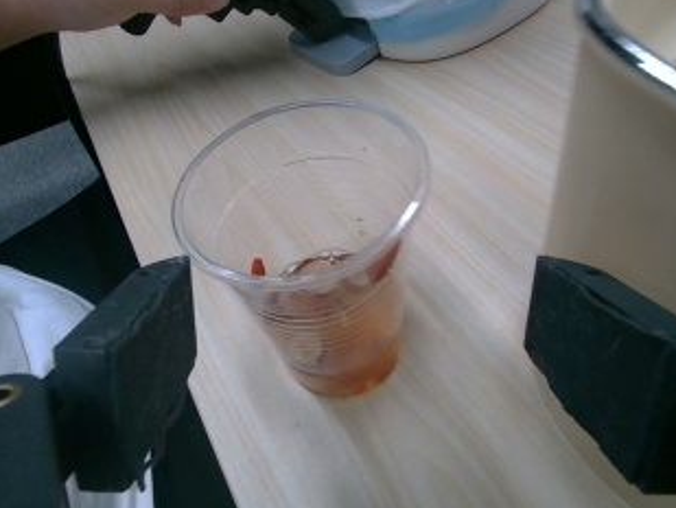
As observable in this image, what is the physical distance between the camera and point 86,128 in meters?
0.33

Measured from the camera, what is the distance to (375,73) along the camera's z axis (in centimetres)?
32.4

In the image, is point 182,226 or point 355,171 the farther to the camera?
point 355,171

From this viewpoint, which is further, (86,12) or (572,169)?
(86,12)

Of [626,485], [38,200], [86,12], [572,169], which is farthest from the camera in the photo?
[38,200]

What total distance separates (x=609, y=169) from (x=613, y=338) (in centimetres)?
4.1

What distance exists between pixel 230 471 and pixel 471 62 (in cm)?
28.4

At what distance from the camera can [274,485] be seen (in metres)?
0.17

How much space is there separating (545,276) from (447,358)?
0.10 m

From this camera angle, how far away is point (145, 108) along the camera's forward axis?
333 mm

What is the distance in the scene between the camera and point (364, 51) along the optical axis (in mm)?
320

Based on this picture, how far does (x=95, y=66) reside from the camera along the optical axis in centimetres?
38.3

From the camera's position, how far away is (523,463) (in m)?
0.16

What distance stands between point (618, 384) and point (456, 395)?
4.38 inches

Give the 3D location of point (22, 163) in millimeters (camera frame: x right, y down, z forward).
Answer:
(-931, -268, 1352)

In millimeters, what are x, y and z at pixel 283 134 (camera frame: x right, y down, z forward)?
(-18, -39, 153)

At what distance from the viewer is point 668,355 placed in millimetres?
66
